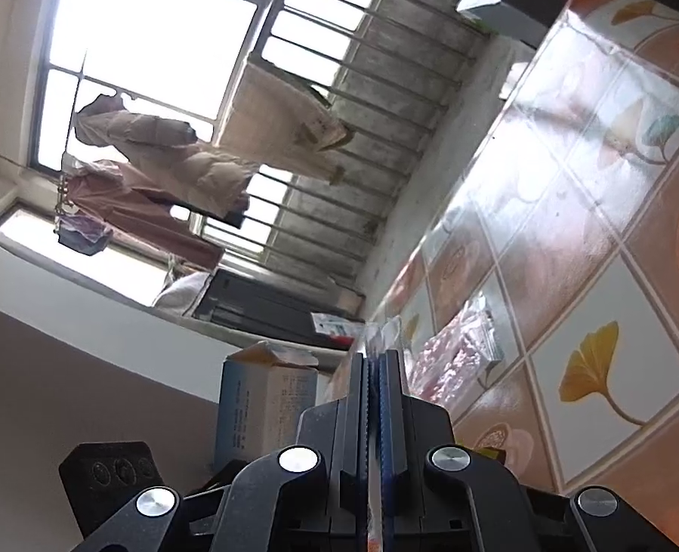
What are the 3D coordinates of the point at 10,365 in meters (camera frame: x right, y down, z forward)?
(-1.241, 0.346, 1.390)

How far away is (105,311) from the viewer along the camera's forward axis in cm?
152.1

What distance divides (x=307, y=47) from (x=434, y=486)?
7.710 ft

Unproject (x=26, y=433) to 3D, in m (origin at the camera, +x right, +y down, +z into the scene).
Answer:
(-1.257, 0.630, 1.454)

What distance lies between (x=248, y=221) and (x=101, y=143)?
3.378 ft

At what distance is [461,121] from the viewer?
1.972 meters

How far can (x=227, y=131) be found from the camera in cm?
228.3

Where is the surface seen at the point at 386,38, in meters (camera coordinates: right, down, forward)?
(0.213, -1.174, 2.060)

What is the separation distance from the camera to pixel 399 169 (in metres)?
2.450

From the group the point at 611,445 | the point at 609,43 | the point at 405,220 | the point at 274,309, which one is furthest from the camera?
the point at 405,220

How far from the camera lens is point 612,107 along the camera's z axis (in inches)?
10.07

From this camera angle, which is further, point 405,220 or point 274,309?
point 405,220

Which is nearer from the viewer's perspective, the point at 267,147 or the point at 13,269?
the point at 13,269

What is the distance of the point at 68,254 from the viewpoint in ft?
7.451

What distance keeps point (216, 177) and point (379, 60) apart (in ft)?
3.298

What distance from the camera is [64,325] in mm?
1389

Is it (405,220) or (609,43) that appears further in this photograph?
(405,220)

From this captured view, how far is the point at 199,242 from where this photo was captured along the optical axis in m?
2.091

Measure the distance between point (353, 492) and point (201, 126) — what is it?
265.5 centimetres

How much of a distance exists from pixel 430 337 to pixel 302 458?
0.373m

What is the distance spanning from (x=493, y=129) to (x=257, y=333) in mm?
1566

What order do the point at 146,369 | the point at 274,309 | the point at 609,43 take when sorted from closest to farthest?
the point at 609,43, the point at 146,369, the point at 274,309

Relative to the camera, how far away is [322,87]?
7.303ft
